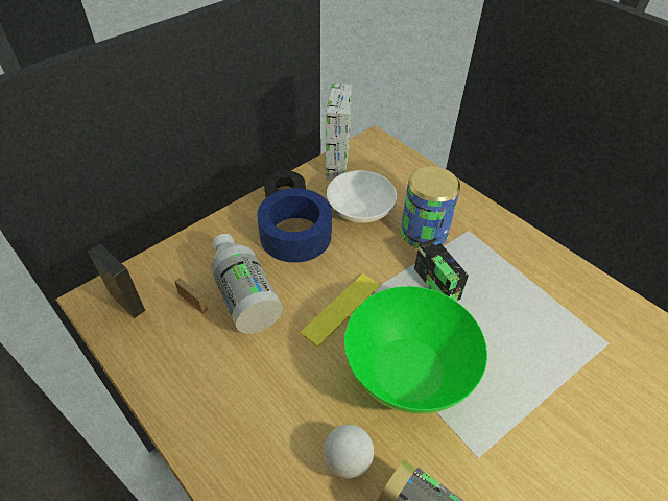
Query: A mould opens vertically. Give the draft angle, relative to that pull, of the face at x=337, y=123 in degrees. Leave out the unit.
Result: 0
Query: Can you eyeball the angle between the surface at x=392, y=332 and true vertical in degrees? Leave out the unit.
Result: 45
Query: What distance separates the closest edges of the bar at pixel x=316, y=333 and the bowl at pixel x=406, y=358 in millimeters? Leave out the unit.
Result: 50
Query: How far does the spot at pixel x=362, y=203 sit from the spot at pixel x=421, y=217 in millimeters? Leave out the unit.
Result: 143
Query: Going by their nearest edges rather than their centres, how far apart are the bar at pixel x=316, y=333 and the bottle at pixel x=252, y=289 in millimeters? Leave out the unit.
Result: 34
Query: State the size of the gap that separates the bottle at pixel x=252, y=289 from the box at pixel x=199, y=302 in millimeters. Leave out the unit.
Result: 22
